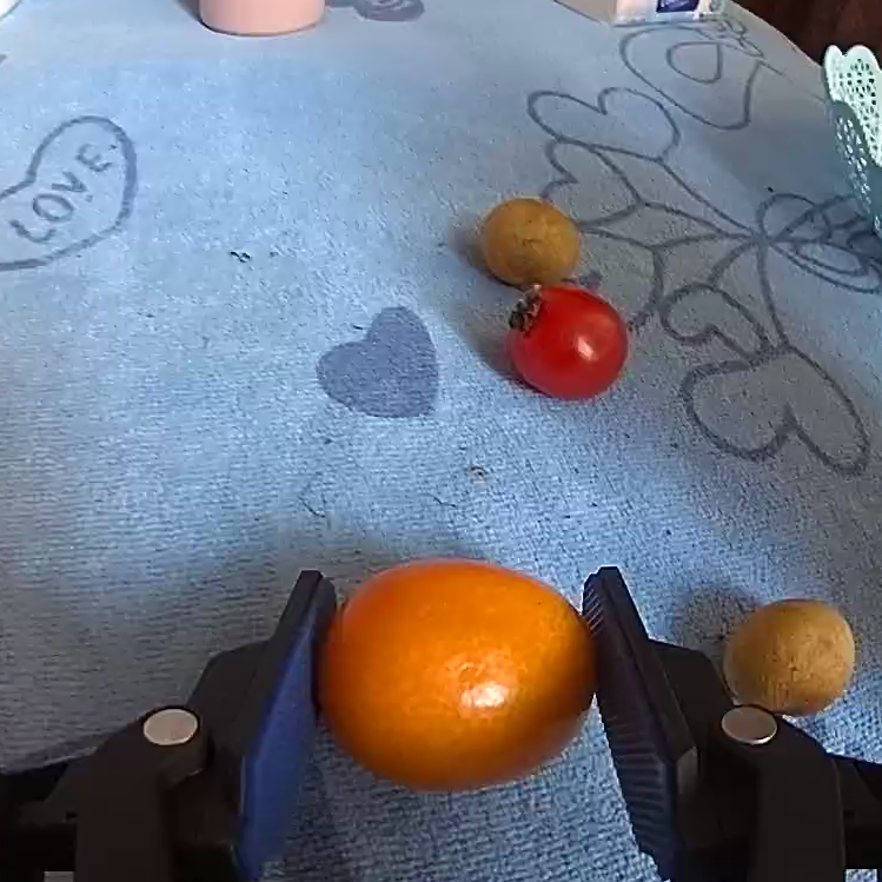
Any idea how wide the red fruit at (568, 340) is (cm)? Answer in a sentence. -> A gripper closing on the red fruit at (568, 340) needs an opening of about 2.9 cm.
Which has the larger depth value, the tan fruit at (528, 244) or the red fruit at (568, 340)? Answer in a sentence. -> Comparing how far the tan fruit at (528, 244) and the red fruit at (568, 340) are from the camera, the farther is the tan fruit.
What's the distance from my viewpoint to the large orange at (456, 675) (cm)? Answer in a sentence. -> In this image, the depth of the large orange at (456, 675) is roughly 9.2 cm.
